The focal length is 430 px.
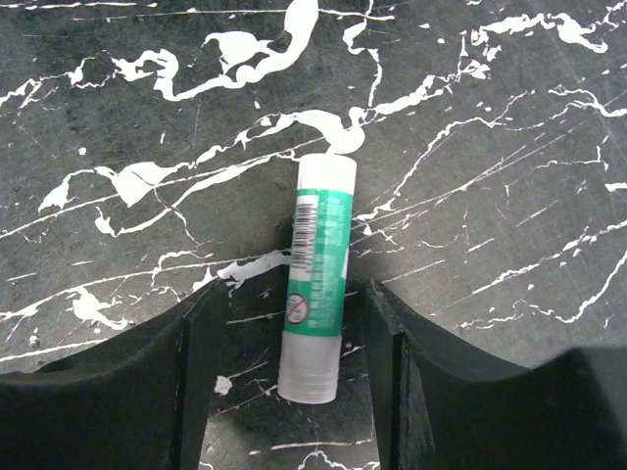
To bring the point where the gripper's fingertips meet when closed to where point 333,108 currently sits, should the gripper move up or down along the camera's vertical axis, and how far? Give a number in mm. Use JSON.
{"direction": "up", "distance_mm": 66}

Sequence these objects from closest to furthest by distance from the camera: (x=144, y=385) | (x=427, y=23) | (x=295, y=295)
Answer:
(x=144, y=385) < (x=295, y=295) < (x=427, y=23)

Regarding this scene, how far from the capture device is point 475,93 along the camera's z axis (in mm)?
161

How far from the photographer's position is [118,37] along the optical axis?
0.158m

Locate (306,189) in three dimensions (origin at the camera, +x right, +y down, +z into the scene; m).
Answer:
(-0.002, -0.015, 0.143)

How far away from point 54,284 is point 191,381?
8.9 centimetres

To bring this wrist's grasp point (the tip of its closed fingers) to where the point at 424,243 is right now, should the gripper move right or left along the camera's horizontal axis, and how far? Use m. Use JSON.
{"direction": "right", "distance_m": 0.048}

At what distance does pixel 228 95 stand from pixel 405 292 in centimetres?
9.8

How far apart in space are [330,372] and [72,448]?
97 mm

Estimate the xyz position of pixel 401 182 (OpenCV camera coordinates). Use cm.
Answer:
(3.3, -1.9, 15.8)

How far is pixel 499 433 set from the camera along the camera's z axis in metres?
0.042

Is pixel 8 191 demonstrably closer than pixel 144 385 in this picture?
No

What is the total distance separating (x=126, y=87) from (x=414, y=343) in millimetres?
137

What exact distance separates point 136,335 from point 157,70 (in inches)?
4.21

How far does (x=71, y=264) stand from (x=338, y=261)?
0.315 feet

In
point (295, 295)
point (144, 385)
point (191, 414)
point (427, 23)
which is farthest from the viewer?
point (427, 23)

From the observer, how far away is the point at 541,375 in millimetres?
34

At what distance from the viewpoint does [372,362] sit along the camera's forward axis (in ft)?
0.327

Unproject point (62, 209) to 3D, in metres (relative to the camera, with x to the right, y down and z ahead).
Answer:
(-0.091, -0.009, 0.153)

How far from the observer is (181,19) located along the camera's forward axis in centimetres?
15.9

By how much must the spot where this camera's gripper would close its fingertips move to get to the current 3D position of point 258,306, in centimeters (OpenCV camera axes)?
(-1.3, 0.7, 0.5)

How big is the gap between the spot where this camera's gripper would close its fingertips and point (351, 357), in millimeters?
33

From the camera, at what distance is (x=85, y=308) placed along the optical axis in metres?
0.151

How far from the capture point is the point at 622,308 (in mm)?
159

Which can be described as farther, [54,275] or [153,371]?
[54,275]

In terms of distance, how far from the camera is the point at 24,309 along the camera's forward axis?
15.1cm

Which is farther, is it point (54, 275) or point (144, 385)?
point (54, 275)
